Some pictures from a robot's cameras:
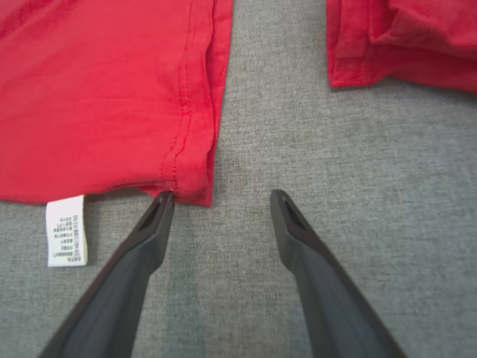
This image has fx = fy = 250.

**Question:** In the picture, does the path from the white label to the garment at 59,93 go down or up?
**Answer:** up

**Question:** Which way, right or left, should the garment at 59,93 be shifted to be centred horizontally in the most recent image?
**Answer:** right

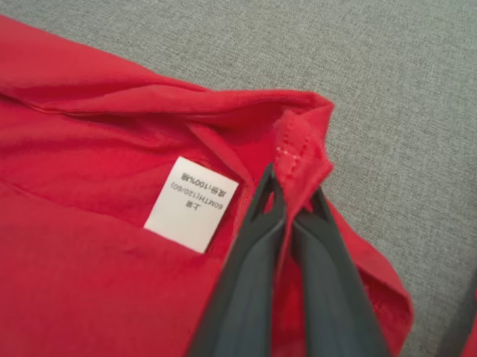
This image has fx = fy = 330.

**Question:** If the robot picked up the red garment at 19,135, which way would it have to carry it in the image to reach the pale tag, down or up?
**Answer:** down

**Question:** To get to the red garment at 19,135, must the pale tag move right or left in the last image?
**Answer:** left

